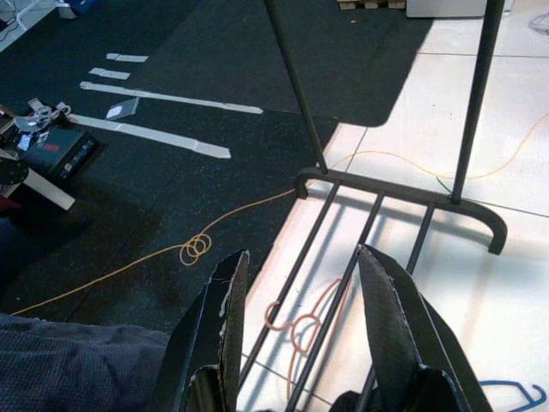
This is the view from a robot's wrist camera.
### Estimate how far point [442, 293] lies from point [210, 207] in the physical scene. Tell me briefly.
The distance separating point [210, 207] and point [442, 293] is roughly 24.4 inches.

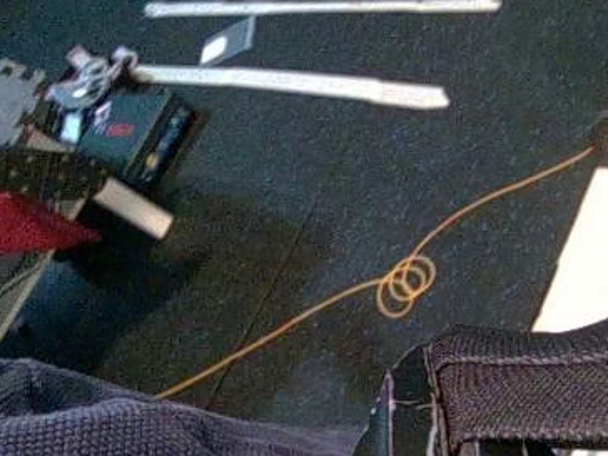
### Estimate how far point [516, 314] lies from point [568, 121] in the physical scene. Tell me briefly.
The distance separating point [568, 121] and point [516, 314] is roughly 11.5 inches.

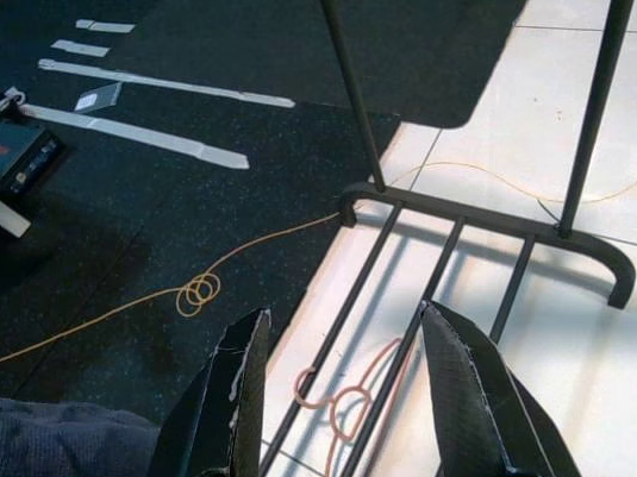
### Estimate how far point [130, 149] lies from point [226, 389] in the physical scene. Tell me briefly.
The distance separating point [226, 389] and point [130, 149] is roughly 48.6 inches.

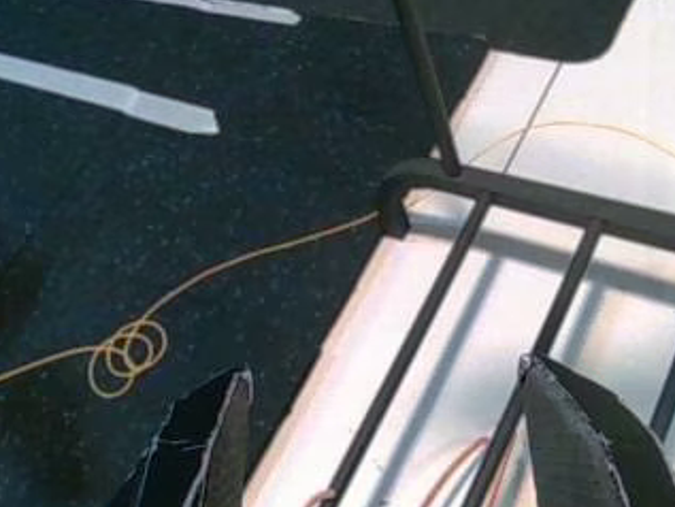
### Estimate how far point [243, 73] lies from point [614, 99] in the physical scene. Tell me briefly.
The distance separating point [614, 99] and point [243, 73] is roughly 18.0 inches.

